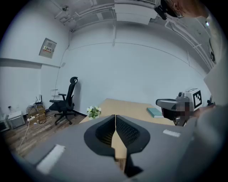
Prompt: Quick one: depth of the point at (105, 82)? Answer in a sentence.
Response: Along the camera's viewing axis, the point at (105, 82) is 1.182 m out.

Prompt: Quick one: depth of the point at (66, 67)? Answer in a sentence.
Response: Along the camera's viewing axis, the point at (66, 67) is 1.303 m out.

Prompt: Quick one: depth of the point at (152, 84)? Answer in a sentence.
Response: Along the camera's viewing axis, the point at (152, 84) is 1.039 m out.

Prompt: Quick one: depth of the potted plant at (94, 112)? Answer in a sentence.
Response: Along the camera's viewing axis, the potted plant at (94, 112) is 0.375 m out.

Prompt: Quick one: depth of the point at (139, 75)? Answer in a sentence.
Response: Along the camera's viewing axis, the point at (139, 75) is 1.062 m out.

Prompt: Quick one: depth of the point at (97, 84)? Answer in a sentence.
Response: Along the camera's viewing axis, the point at (97, 84) is 1.215 m out.

